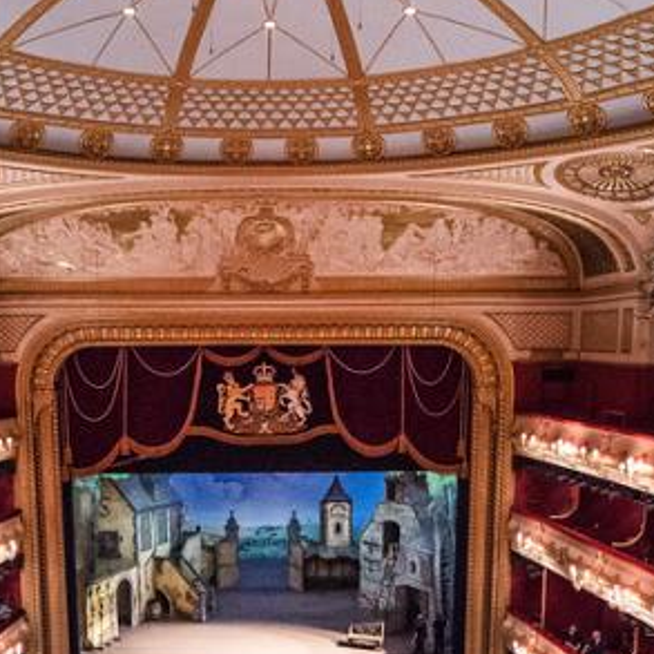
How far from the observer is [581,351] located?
1476cm

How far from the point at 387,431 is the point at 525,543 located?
321 cm

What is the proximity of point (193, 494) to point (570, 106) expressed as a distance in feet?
42.1

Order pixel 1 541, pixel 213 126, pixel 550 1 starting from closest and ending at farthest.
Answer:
pixel 550 1, pixel 213 126, pixel 1 541

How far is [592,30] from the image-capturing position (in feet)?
28.9

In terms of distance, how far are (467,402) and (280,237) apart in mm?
4680

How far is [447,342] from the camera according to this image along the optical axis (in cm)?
1479

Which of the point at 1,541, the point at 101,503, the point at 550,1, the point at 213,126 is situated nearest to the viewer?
the point at 550,1

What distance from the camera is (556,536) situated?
1318 centimetres

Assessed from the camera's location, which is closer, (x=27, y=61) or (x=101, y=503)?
(x=27, y=61)

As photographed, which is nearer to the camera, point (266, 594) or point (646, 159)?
point (646, 159)

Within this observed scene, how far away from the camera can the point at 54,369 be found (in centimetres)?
1429

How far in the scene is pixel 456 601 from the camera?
588 inches

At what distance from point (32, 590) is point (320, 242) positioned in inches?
325

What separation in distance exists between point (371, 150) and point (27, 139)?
4340 millimetres

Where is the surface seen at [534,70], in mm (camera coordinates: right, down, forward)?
(2229, -2719, 9515)

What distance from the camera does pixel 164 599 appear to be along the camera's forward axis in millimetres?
18178

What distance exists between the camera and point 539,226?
46.7 ft

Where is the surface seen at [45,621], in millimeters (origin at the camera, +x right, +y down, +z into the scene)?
(-5309, 5530, 14074)

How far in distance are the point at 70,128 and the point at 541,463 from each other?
9312mm

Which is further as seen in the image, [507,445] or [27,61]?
[507,445]

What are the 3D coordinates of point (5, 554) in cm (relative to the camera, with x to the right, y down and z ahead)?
(-568, 399, 1330)

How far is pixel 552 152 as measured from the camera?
10.7m
